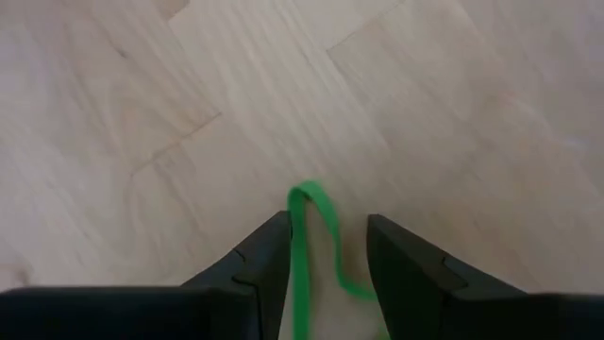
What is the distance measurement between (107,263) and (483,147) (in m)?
0.150

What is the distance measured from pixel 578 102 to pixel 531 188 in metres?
0.031

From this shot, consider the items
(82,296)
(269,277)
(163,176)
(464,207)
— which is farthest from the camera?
(163,176)

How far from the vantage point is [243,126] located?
0.383 ft

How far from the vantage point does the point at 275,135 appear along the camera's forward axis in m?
0.114

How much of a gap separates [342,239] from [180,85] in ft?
0.285

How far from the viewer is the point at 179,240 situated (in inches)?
4.71

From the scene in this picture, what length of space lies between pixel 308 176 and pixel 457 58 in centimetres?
6.5

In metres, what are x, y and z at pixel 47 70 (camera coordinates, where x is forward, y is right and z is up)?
(0.134, -0.113, 0.044)

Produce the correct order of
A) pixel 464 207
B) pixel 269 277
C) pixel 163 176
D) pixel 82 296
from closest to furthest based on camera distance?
1. pixel 82 296
2. pixel 269 277
3. pixel 464 207
4. pixel 163 176

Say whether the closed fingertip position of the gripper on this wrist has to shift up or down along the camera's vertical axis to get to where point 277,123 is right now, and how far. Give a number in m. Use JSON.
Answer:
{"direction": "up", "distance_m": 0.036}

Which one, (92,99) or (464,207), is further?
(92,99)

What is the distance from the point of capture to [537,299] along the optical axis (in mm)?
40

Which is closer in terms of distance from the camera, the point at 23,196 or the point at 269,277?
the point at 269,277

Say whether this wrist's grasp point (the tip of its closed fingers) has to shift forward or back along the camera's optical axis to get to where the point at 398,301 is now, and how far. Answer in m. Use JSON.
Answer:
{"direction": "back", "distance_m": 0.027}

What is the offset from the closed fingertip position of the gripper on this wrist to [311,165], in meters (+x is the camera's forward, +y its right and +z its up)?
(0.002, -0.007, 0.020)

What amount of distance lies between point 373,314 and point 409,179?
4.8 cm

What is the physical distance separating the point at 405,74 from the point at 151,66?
100 mm

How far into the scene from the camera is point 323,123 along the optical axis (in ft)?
0.365

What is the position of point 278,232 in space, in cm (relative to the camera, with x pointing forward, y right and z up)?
(8.4, -0.7, -1.7)

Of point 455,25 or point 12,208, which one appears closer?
point 455,25

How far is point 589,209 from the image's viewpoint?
3.76 inches

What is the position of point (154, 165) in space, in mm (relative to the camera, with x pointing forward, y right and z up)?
(123, -60, 2)

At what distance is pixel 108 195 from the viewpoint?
126 mm

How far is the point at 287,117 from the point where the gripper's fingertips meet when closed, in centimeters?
4.2

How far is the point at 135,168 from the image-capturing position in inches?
4.89

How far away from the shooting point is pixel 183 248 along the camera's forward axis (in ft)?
0.391
